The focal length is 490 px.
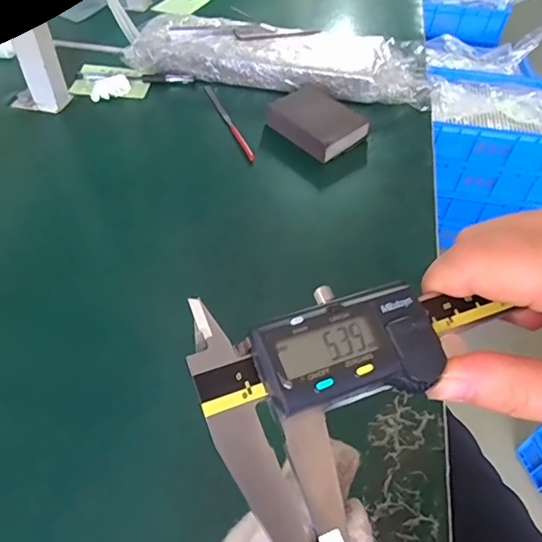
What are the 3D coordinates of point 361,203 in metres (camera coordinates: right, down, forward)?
(0.091, -0.067, 0.494)

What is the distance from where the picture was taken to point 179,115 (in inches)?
23.38

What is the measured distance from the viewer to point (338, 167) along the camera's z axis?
0.52 meters

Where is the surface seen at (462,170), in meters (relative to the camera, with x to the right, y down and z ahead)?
(0.476, -0.251, 1.233)

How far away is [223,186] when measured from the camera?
1.917 ft

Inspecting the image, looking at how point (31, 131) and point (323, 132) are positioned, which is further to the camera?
point (31, 131)

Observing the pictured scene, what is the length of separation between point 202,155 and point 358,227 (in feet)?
0.73

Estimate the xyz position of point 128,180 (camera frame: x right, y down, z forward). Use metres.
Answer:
(-0.171, -0.109, 0.592)

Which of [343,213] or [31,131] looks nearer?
[343,213]

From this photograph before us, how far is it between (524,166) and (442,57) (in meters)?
0.48

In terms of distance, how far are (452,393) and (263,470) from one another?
0.215ft

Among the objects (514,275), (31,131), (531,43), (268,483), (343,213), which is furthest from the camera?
(531,43)

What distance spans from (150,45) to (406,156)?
13.14 inches

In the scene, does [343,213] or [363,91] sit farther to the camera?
[363,91]

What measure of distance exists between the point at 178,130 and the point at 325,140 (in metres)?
0.19

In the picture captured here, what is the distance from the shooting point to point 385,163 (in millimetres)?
524

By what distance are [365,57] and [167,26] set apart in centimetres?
24.8

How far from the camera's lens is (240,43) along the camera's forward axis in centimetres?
60.2

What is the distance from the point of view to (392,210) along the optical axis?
1.581 ft

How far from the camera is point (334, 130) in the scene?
515mm

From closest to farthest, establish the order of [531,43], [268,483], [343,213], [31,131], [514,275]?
[268,483]
[514,275]
[343,213]
[31,131]
[531,43]

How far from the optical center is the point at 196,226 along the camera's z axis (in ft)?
1.95

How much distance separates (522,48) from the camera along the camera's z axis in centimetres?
139.8
